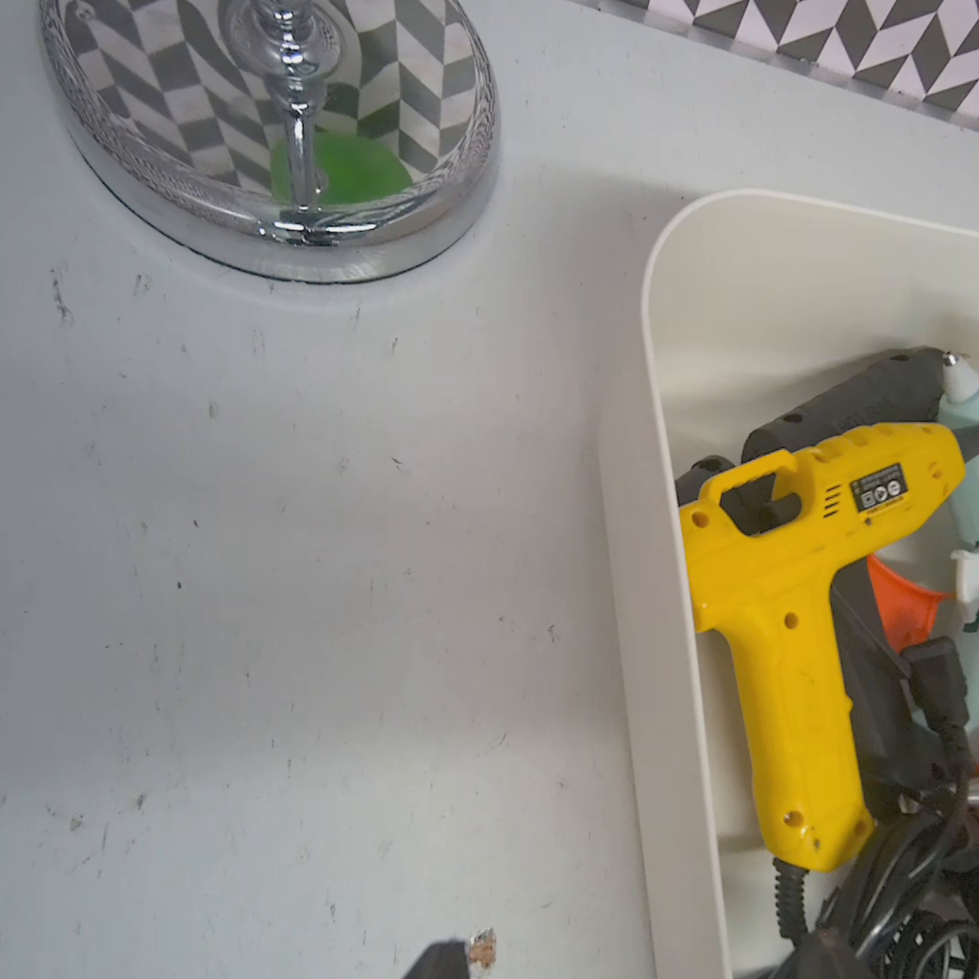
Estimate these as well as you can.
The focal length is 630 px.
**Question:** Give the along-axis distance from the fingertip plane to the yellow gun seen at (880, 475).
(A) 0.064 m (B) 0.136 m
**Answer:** (B)

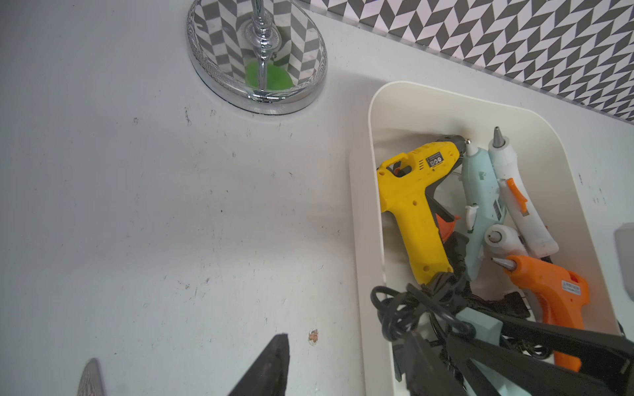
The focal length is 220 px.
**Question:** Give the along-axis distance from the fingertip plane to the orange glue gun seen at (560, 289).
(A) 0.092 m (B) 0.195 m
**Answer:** (A)

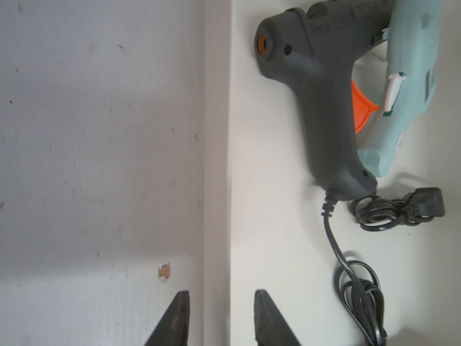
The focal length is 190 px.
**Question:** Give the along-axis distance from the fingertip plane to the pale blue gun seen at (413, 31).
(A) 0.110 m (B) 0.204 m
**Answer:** (A)

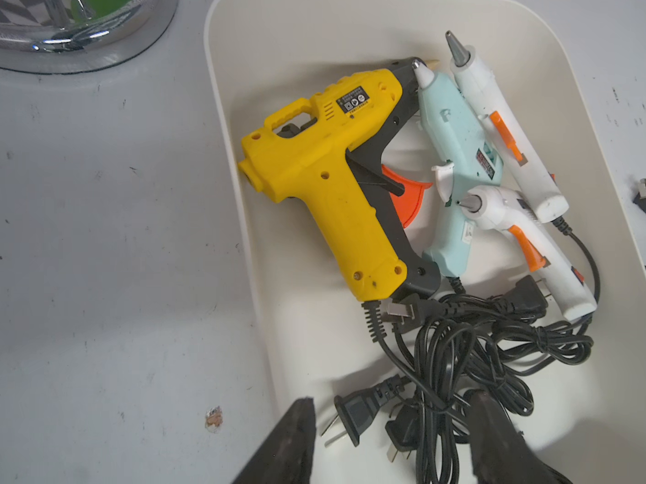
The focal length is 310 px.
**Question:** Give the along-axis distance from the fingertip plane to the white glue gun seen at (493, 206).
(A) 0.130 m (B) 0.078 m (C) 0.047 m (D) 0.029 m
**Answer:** (A)

